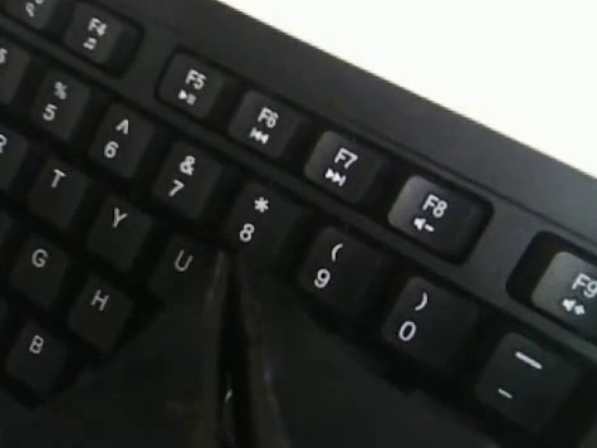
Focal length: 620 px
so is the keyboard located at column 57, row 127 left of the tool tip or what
Yes
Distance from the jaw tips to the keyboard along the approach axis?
45 millimeters
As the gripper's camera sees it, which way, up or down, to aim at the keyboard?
Up
